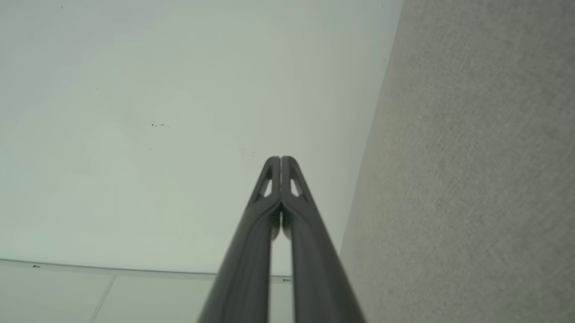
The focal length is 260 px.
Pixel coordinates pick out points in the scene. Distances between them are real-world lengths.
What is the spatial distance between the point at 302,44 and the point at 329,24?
0.065 metres

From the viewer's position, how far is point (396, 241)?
0.940 feet

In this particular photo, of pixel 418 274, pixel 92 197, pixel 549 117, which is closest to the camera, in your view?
pixel 549 117

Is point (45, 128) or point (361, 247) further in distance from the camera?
point (45, 128)

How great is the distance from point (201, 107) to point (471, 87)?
0.559 metres

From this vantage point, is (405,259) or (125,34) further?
(125,34)

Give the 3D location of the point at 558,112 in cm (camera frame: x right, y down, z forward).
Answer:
(12.7, -2.3, 11.5)

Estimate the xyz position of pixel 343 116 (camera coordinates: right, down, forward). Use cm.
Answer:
(13.7, -11.2, 62.3)

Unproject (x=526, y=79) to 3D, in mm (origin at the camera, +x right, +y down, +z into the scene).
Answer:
(126, -43, 131)

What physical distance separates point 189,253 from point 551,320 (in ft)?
3.348

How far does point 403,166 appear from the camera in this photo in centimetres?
26.6

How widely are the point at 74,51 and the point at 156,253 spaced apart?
751mm

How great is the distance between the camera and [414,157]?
0.244 m

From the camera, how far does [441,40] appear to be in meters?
0.200

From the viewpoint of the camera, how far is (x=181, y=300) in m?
0.858

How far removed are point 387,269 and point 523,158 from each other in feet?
0.725

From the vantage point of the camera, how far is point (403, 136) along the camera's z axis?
26.6cm

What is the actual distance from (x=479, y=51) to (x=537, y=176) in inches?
3.40

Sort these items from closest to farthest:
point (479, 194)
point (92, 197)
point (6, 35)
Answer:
1. point (479, 194)
2. point (6, 35)
3. point (92, 197)

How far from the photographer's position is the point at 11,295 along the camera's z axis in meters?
0.782

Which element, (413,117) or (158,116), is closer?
(413,117)

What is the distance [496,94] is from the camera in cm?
15.0

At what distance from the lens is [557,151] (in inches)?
4.59
